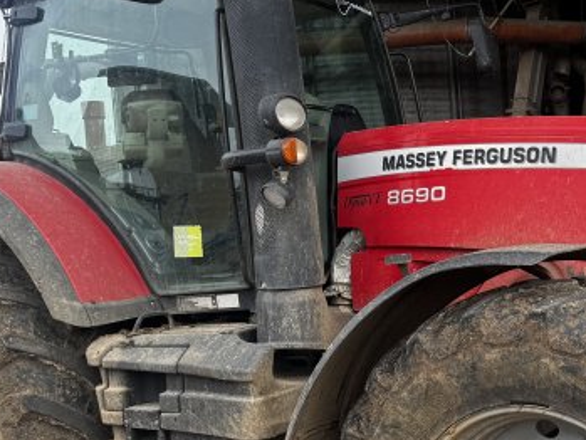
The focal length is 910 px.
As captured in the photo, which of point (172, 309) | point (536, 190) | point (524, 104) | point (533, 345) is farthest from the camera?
point (524, 104)

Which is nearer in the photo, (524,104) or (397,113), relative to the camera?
(397,113)

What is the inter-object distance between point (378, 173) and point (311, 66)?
58 cm

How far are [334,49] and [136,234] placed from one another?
1018mm

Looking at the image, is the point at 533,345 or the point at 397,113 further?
the point at 397,113

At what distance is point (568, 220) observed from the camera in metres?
2.58

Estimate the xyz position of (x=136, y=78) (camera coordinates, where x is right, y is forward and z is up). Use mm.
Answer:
(-548, 3388, 503)

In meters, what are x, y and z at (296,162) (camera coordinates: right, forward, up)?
(0.01, 2.84, 0.18)

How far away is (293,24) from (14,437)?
162 cm

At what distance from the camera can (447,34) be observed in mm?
4197

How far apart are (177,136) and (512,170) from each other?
48.2 inches

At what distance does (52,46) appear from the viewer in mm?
3723

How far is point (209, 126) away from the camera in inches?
126

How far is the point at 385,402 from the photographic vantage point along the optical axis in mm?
2435

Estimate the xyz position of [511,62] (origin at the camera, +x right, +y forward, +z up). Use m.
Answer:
(1.95, 8.06, 1.40)

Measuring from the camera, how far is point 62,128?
144 inches

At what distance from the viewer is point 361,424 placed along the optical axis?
2484mm

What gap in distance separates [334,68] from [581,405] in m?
1.79

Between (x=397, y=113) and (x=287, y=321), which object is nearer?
(x=287, y=321)

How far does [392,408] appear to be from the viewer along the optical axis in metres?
2.42

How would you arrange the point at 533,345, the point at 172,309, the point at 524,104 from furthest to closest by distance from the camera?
the point at 524,104
the point at 172,309
the point at 533,345

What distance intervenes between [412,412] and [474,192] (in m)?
0.74

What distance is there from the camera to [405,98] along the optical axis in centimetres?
411
